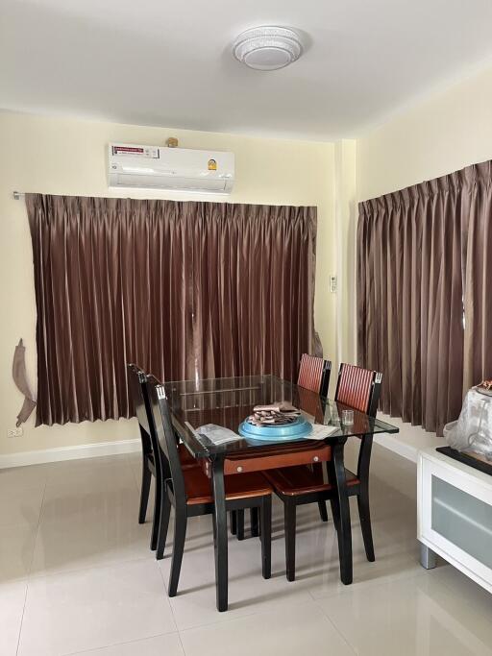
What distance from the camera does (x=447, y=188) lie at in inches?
135

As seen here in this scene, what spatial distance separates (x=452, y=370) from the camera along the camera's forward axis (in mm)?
3369

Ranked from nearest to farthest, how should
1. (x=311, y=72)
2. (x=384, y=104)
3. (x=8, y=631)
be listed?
(x=8, y=631) < (x=311, y=72) < (x=384, y=104)

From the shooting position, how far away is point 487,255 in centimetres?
308

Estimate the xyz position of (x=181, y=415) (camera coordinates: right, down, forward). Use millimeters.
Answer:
(-341, 460, 2693)

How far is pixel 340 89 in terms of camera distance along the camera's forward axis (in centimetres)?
346

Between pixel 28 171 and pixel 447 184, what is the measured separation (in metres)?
3.06

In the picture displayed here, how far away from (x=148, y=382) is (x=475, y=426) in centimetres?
161

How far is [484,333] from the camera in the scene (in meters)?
3.09

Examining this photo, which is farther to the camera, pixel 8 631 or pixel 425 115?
pixel 425 115

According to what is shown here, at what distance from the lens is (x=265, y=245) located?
447 centimetres

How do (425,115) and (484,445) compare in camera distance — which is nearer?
(484,445)

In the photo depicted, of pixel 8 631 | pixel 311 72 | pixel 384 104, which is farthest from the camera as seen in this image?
pixel 384 104

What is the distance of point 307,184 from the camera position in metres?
4.70

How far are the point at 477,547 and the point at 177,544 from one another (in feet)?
4.25

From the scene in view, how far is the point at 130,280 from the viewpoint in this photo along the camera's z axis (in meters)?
4.14

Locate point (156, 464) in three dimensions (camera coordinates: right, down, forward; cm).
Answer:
(-48, 73, 272)

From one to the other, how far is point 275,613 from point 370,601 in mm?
423

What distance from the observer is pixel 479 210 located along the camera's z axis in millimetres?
3160

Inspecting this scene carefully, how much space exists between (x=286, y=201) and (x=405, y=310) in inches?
60.0

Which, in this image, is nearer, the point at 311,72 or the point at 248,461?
the point at 248,461

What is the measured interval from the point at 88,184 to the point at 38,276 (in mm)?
826

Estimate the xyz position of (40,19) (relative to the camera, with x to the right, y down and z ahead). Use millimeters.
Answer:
(-1002, -1507, 2502)
